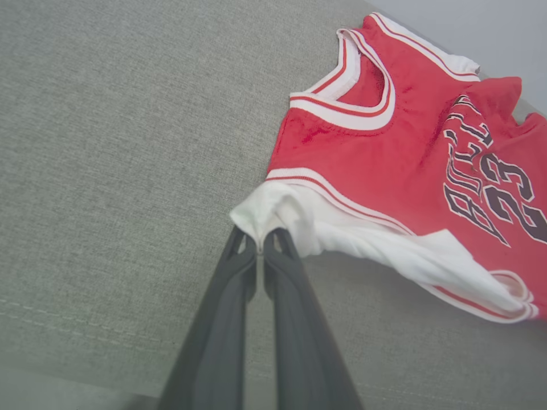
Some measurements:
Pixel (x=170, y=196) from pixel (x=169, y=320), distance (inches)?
2.8
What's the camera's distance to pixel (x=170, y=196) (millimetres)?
169
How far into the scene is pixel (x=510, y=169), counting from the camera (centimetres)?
29.7
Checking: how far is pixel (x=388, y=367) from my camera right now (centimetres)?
18.9
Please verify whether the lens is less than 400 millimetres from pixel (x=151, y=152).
yes
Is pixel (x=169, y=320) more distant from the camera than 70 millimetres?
yes
